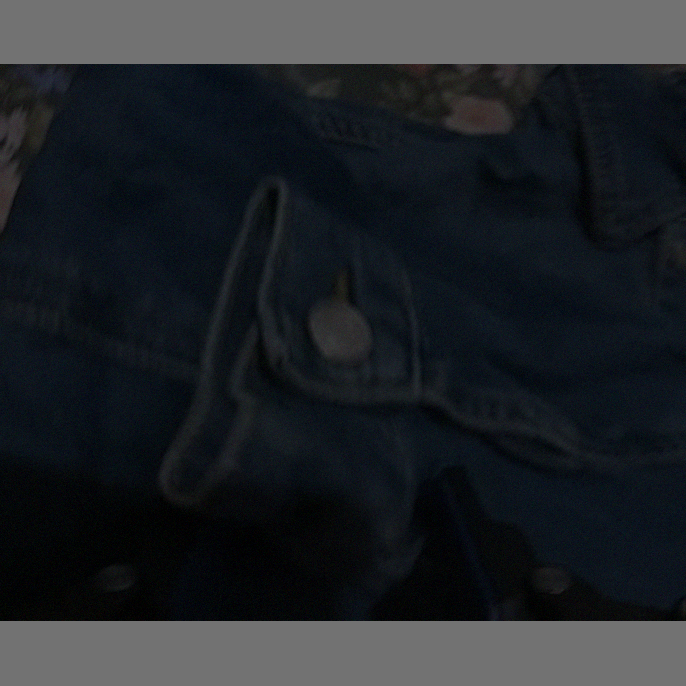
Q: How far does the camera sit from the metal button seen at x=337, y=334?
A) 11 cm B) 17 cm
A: A
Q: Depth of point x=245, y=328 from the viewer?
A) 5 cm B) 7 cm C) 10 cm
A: C
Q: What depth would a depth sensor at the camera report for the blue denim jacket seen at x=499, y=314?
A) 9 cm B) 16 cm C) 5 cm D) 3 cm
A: B
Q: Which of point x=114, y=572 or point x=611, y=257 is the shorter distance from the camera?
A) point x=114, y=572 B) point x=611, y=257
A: A
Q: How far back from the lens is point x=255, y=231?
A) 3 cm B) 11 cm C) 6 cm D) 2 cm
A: B
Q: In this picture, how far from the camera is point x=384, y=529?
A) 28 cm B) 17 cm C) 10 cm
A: C
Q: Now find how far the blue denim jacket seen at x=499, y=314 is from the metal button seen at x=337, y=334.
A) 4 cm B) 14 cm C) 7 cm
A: C
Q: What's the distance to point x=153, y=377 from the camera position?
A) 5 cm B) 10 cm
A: B
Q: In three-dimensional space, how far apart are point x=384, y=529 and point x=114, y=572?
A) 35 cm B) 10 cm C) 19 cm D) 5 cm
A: D
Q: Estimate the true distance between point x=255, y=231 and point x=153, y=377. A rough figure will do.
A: 4 cm.
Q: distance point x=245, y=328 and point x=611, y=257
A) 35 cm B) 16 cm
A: B
